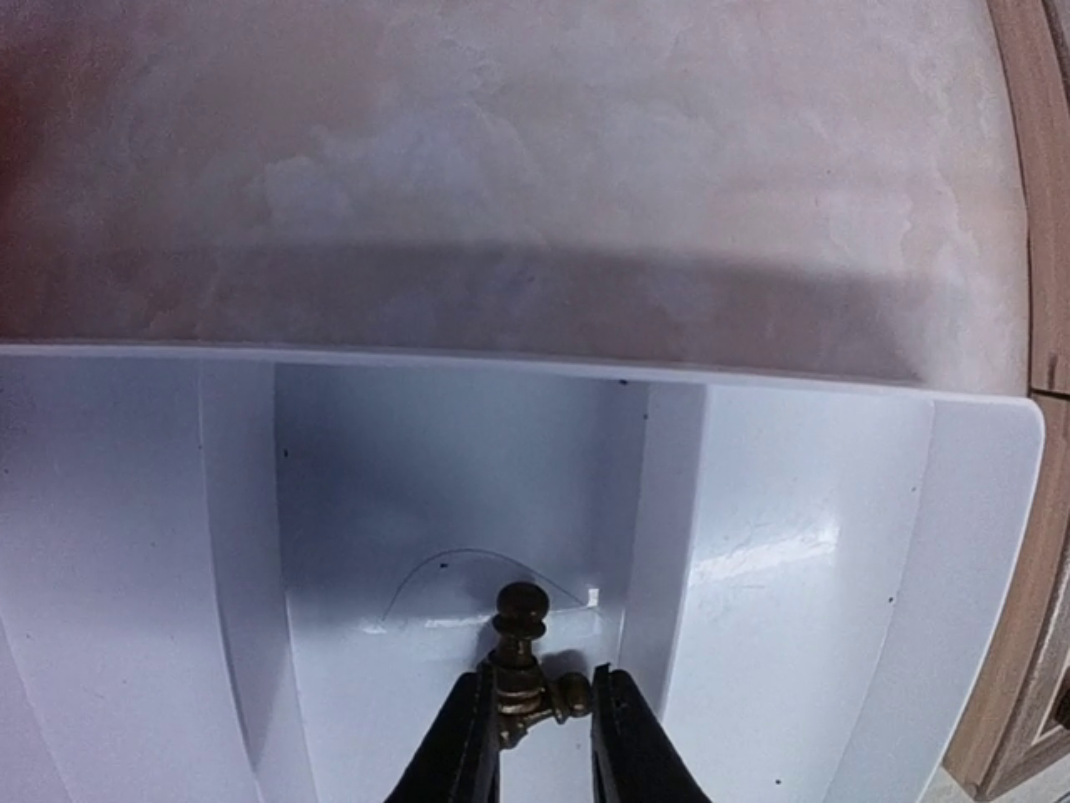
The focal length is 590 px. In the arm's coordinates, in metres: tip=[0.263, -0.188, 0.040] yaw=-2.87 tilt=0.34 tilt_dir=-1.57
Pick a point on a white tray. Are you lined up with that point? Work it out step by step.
White tray: at (803, 552)
Where the gripper would land: (530, 616)
Offset right in the picture ≈ 0.068 m
Offset up in the picture ≈ 0.008 m
Picture right, in the arm's axes = (cos(yaw), sin(yaw)) = (cos(-2.87), sin(-2.87)) = (-0.963, -0.268)
Picture up, in the arm's axes = (-sin(yaw), cos(yaw)) = (0.268, -0.963)
Move = offset right * picture right + offset up * picture up = 0.068 * (-0.963, -0.268) + 0.008 * (0.268, -0.963) = (-0.063, -0.026) m
Target = tip + move = (0.263, -0.188) + (-0.063, -0.026) = (0.200, -0.214) m
Length of the move = sqrt((-0.063)^2 + (-0.026)^2) = 0.068 m
Lined up (within 0.02 m)? 0.068 >= 0.02, so no
